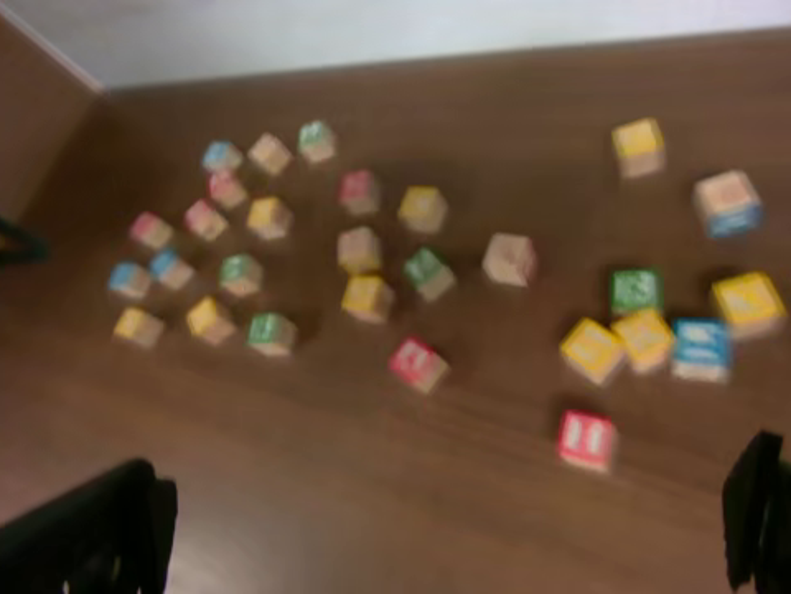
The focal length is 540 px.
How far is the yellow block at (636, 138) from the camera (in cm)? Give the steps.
True size: about 3.7 cm
Edges: (615, 146), (660, 131)
Size in the image = sqrt((660 - 615)^2 + (146 - 131)^2) = 47 px
Distance = focal length * true size / size in the image = 540 * 3.7 / 47 = 42.5 cm
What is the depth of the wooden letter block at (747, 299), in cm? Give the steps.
True size: about 4.3 cm
Edges: (737, 277), (763, 334)
Size in the image = sqrt((763 - 737)^2 + (334 - 277)^2) = 63 px
Distance = focal length * true size / size in the image = 540 * 4.3 / 63 = 36.9 cm
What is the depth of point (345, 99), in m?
0.677
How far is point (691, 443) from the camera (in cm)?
35.7
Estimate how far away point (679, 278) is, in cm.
41.0
